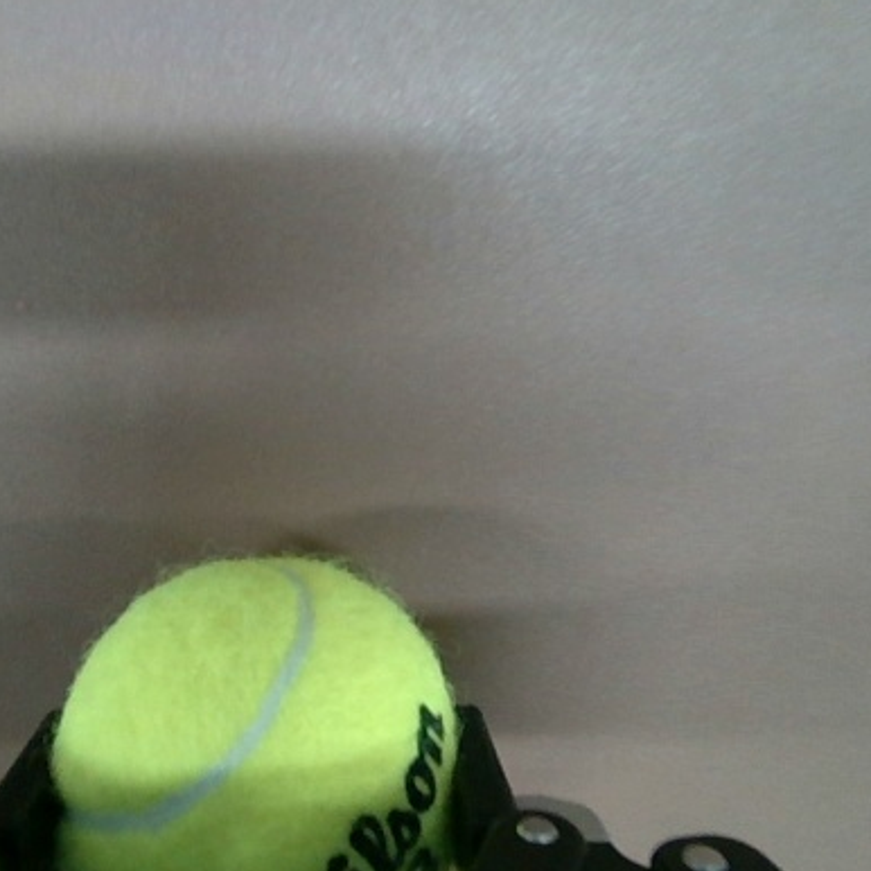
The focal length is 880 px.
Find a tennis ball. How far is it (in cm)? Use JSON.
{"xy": [253, 750], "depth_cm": 11.3}
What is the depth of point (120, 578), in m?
0.171
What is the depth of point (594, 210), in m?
0.152
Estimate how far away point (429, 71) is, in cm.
14.6
